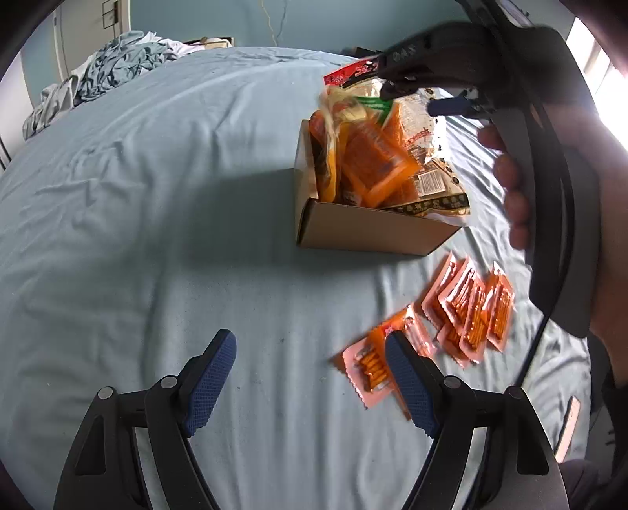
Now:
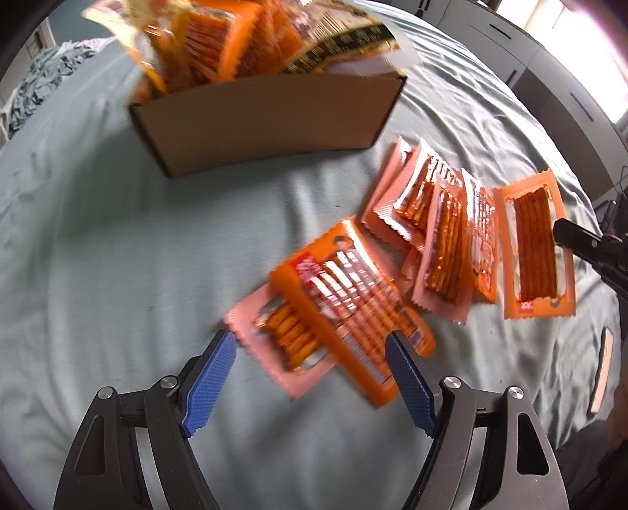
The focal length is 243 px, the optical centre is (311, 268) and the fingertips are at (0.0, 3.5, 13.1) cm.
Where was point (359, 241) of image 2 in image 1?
[415, 320]
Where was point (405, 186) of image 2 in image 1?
[454, 287]
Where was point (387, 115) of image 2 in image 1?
[444, 241]
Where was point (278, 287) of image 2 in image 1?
[371, 341]
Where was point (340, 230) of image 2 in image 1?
[406, 311]
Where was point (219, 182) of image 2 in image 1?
[334, 261]
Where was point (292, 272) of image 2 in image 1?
[382, 333]
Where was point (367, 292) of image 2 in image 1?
[417, 350]
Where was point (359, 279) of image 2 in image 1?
[413, 341]
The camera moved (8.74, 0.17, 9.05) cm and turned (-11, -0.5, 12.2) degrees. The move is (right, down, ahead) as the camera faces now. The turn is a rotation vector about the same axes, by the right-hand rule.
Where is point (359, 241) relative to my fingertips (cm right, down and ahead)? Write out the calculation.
Match in image 1: (415, 320)
Lens distortion: too large to triangulate
Estimated depth ≈ 15.2 cm
Right of the camera = (x - centre x) · depth / focal length = (359 - 311) · 15.2 / 243 = 3.0 cm
Down from the camera = (y - centre y) · depth / focal length = (241 - 268) · 15.2 / 243 = -1.7 cm
Offset = (right, down, depth) - fingertips = (3.0, -1.7, 15.2) - (0.0, 3.5, 13.1) = (3.0, -5.2, 2.1) cm
Between the fingers? no
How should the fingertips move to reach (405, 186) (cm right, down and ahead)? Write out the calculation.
Match in image 1: (454, 287)
Lens distortion: too large to triangulate
Estimated depth ≈ 17.3 cm
Right of the camera ≈ 7.3 cm
Down from the camera ≈ -6.4 cm
Offset = (right, down, depth) - fingertips = (7.3, -6.4, 17.3) - (0.0, 3.5, 13.1) = (7.3, -9.9, 4.2) cm
Between the fingers? no
